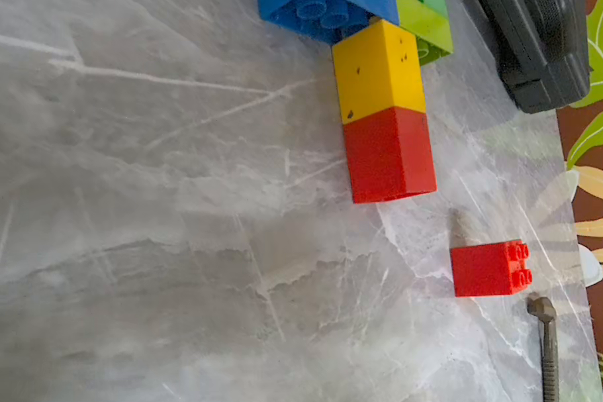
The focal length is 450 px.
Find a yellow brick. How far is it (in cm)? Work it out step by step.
Location: (377, 55)
Opposite edges: (336, 75), (418, 63)
Apparent size = √((418 − 336)² + (75 − 63)²) = 83 px
True size ≈ 4.2 cm
Depth = focal length × true size / apparent size = 450 × 4.2 / 83 = 22.8 cm
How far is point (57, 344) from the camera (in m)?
0.12
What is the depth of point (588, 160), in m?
0.63
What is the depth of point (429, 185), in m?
0.23
